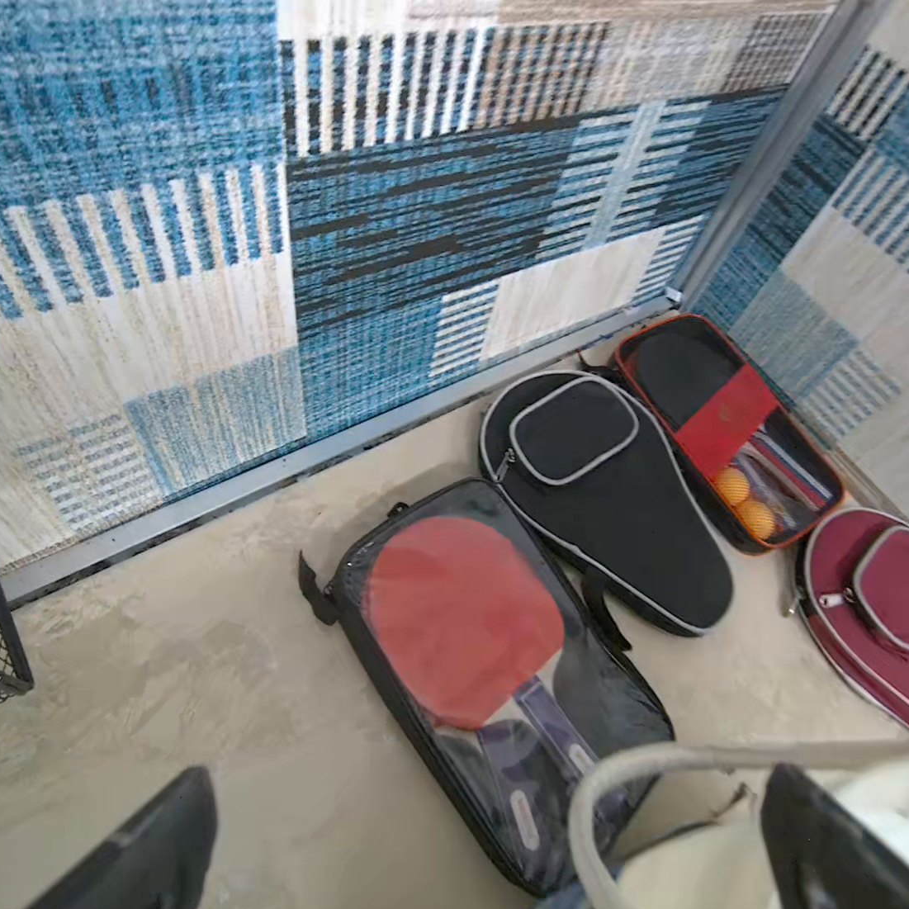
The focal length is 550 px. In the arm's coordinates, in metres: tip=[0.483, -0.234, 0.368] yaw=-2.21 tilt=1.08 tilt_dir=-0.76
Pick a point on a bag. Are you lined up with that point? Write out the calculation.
Bag: pixel (511, 697)
Where the gripper would land if it went straight down: (379, 855)
Error right in the image ≈ 0.088 m
Error up in the image ≈ 0.095 m
Image right, in the arm's axes = (cos(yaw), sin(yaw)) = (cos(-2.21), sin(-2.21)) = (-0.597, -0.803)
Image up, in the arm's axes = (-sin(yaw), cos(yaw)) = (0.803, -0.597)
Move = error right · image right + error up · image up = 0.088 · (-0.597, -0.803) + 0.095 · (0.803, -0.597) = (0.024, -0.127) m
Target = tip + move = (0.483, -0.234) + (0.024, -0.127) = (0.507, -0.361) m
Distance to move = √(0.024² + (-0.127)²) = 0.129 m
Lined up (within 0.02 m)? 0.129 ≥ 0.02, so no
